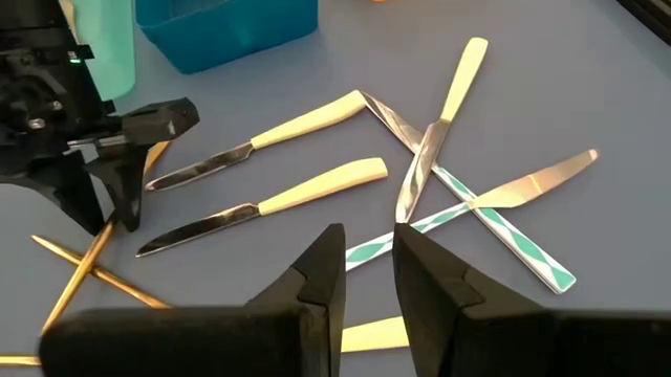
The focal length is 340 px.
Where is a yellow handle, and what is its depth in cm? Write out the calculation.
Pixel: (360, 172)
Edges: (258, 204), (384, 164)
Apparent span = √((384 - 258)² + (204 - 164)²) = 132 px
Real span ≈ 10.9 cm
Depth = focal length × real span / apparent span = 340 × 10.9 / 132 = 28.1 cm
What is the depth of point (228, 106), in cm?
34.8
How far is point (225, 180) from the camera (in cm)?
30.5
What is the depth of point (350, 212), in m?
0.27
